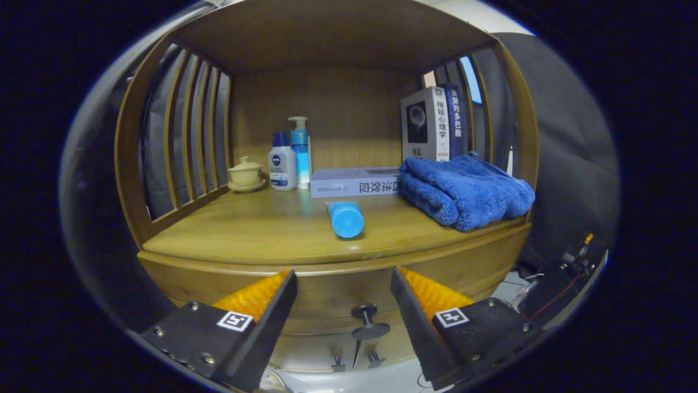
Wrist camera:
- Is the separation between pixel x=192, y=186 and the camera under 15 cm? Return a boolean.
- false
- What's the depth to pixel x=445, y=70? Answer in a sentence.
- Along the camera's viewing axis, pixel x=445, y=70 is 31.1 cm out.
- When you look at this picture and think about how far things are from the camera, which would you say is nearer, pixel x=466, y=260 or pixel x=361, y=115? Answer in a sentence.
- Pixel x=466, y=260 and pixel x=361, y=115 differ in depth, and the closer of them is pixel x=466, y=260.
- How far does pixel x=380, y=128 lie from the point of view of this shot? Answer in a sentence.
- Relative to the camera, pixel x=380, y=128 sits at a depth of 47.7 cm.
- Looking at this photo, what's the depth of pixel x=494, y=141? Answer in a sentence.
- Along the camera's viewing axis, pixel x=494, y=141 is 26.2 cm out.
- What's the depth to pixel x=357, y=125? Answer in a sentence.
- Seen from the camera, pixel x=357, y=125 lies at a depth of 46.4 cm.
